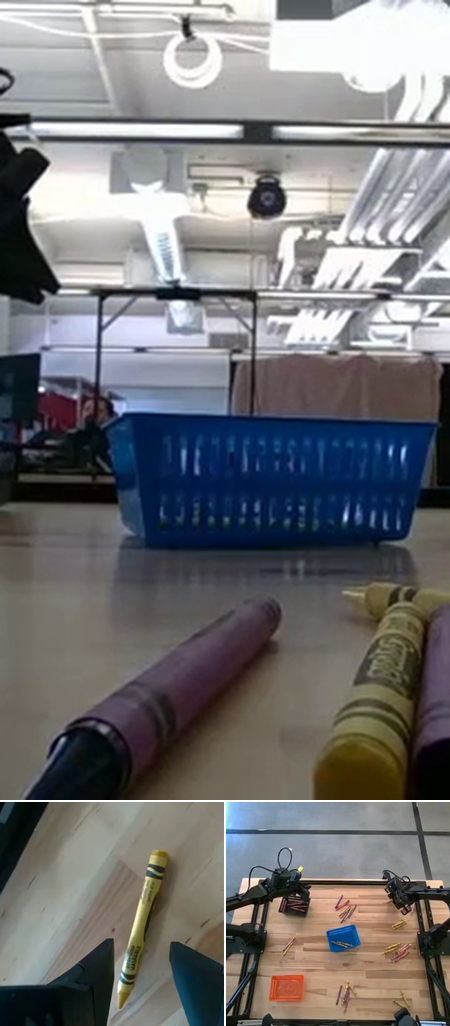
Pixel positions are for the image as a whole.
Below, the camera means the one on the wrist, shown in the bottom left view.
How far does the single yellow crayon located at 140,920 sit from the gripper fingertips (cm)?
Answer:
approx. 1.6 cm
